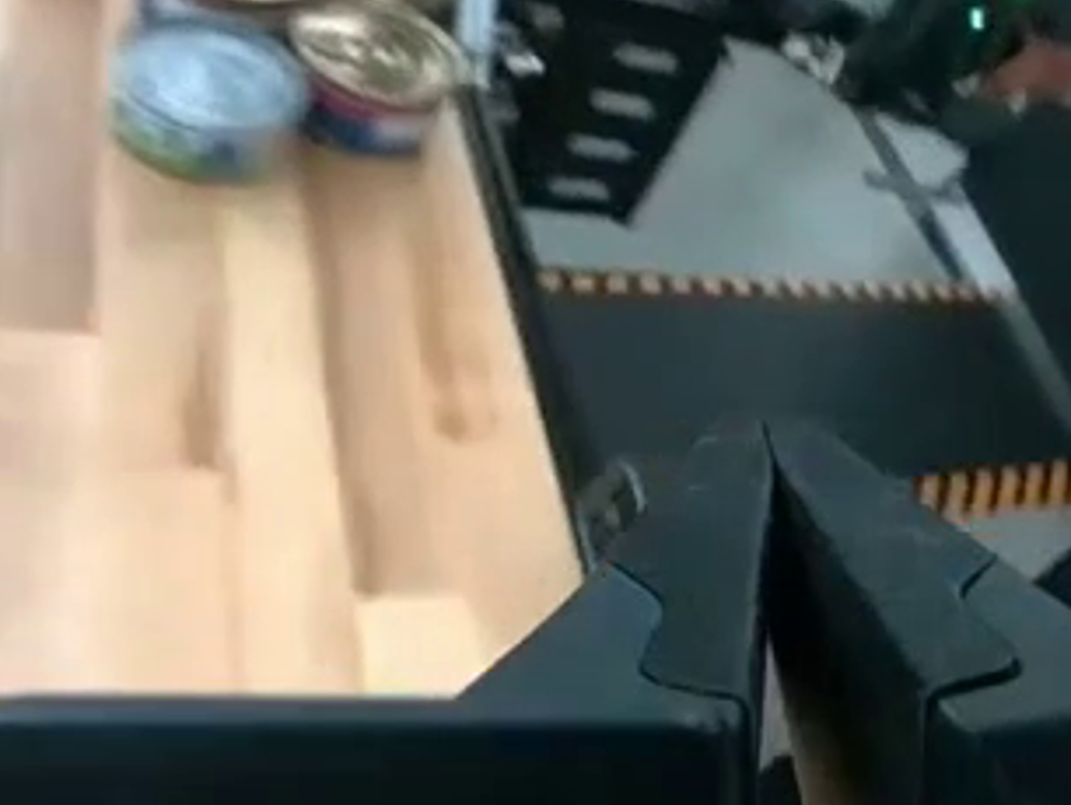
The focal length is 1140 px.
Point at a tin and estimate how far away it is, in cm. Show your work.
Location: (208, 78)
Edges: (113, 99), (306, 99)
Size in the image = 306 - 113 = 193 px
Actual size ≈ 8.2 cm
Depth = focal length · actual size / size in the image = 1140 · 8.2 / 193 = 48.4 cm
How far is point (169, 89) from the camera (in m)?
0.51
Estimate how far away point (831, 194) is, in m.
2.30
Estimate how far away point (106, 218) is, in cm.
48.1
